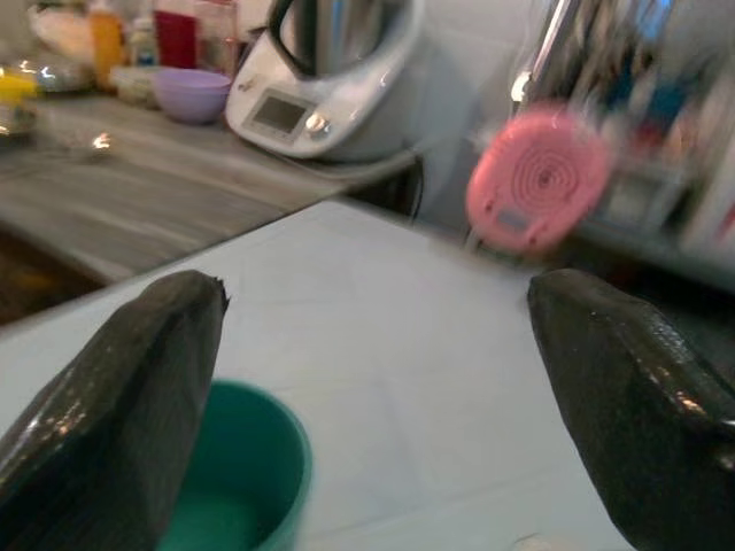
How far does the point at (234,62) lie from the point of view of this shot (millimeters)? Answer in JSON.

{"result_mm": 968}

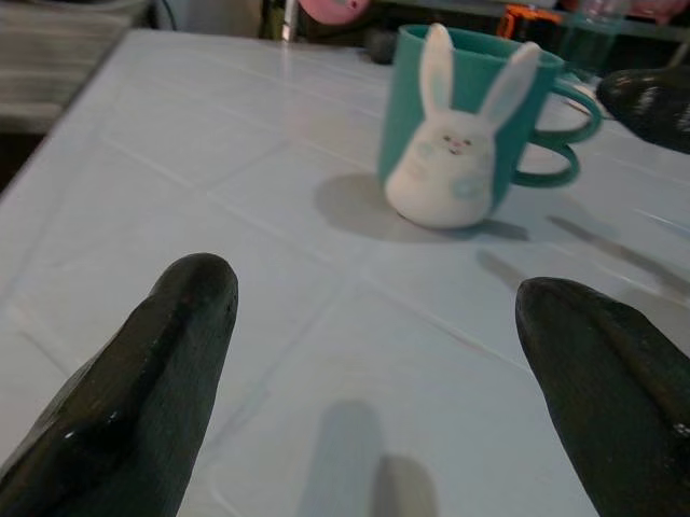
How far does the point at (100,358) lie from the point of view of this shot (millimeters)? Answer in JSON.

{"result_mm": 63}

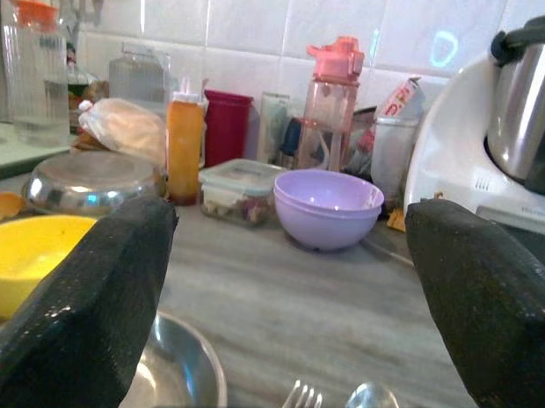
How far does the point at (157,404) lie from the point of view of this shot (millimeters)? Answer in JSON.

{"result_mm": 201}

